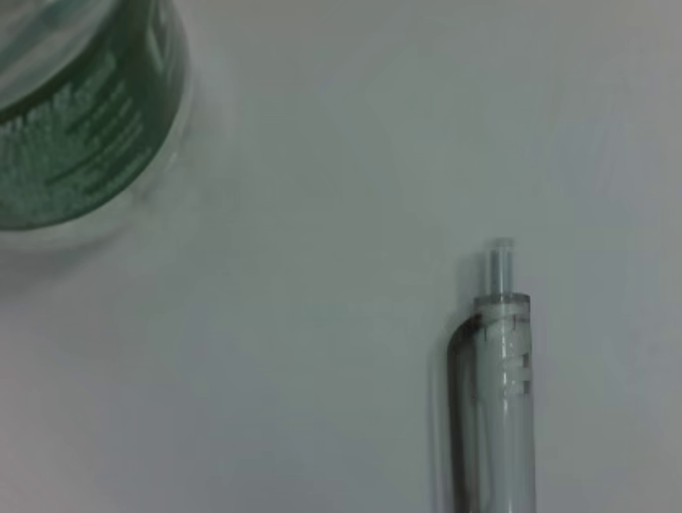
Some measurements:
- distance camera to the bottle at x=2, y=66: 116 mm
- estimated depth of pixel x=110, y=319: 198 mm
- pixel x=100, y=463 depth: 193 mm
